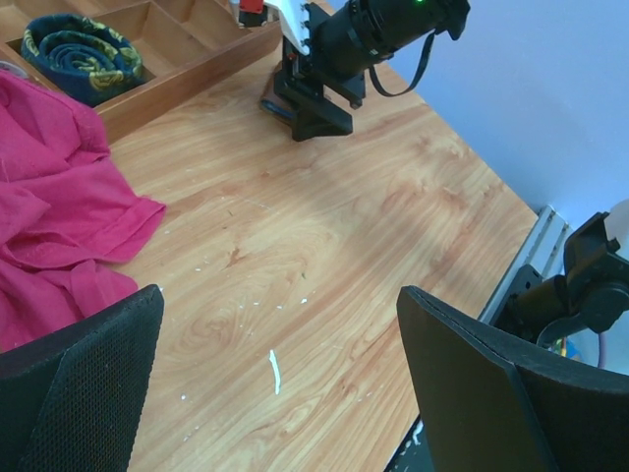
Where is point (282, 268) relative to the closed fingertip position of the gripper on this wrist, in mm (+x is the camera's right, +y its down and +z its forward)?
(-17, 9, 230)

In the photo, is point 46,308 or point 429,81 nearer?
point 46,308

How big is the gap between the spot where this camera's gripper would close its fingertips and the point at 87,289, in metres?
0.141

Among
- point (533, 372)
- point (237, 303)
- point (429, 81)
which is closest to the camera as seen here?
point (533, 372)

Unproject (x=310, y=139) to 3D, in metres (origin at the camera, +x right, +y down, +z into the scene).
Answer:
(-0.006, -0.115, 0.506)

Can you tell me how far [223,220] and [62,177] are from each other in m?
0.138

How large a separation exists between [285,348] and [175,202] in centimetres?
15.4

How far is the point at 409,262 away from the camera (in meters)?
0.475

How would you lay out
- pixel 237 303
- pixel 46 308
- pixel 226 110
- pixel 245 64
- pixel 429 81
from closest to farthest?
pixel 46 308, pixel 237 303, pixel 226 110, pixel 245 64, pixel 429 81

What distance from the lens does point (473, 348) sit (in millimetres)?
94

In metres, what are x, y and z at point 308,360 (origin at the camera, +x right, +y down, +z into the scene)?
(-0.006, 0.100, 0.341)

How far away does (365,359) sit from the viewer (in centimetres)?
37.1

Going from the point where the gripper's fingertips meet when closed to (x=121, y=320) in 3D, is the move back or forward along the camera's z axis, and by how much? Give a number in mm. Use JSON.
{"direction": "back", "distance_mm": 41}

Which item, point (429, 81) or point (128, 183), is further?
point (429, 81)

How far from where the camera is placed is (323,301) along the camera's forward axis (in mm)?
383

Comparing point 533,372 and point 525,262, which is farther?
point 525,262

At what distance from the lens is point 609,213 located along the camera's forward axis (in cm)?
42.6

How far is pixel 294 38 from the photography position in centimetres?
36.2

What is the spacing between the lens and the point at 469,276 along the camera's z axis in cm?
51.8

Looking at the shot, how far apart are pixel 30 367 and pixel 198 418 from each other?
225mm

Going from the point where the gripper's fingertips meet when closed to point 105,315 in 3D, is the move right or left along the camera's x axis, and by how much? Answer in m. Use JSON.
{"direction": "left", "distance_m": 0.043}

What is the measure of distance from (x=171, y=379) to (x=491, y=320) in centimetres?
36.5

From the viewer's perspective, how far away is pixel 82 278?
22.8 cm

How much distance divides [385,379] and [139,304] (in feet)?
0.962

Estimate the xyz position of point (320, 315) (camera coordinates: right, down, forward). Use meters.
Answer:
(0.005, 0.069, 0.373)

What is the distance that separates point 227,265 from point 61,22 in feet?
0.780

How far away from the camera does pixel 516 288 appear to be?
1.781 ft
